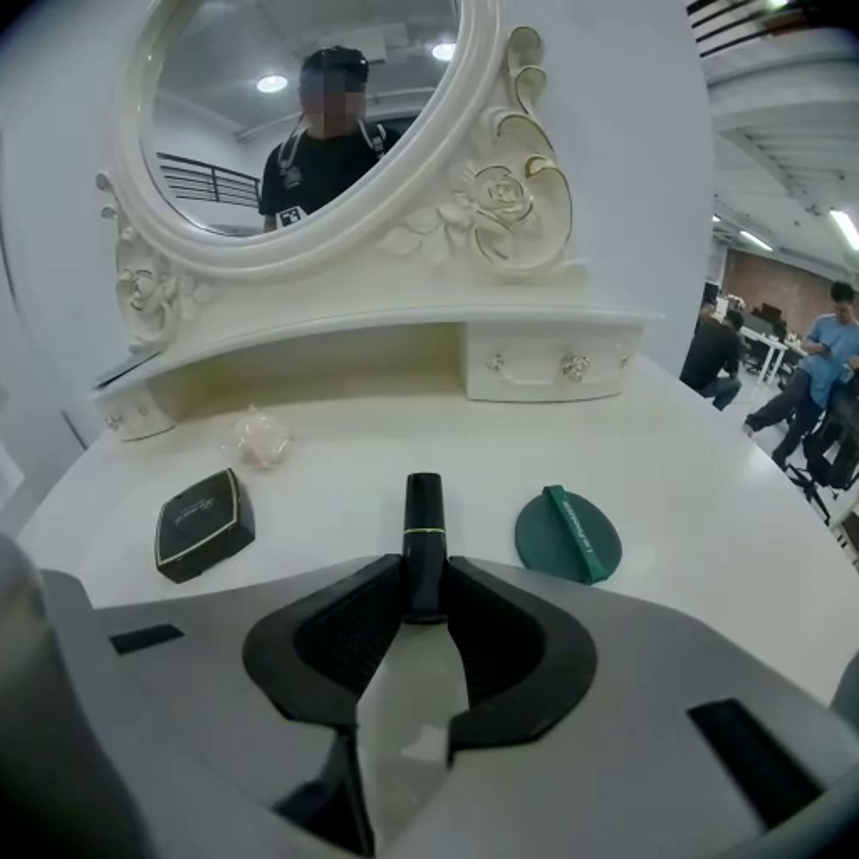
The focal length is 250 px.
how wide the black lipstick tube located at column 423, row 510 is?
Around 0.8 inches, I'd say.

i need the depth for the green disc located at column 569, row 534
Close to 4.4 inches.

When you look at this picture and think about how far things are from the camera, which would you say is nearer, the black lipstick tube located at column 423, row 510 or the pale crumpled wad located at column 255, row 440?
The black lipstick tube sits closer.

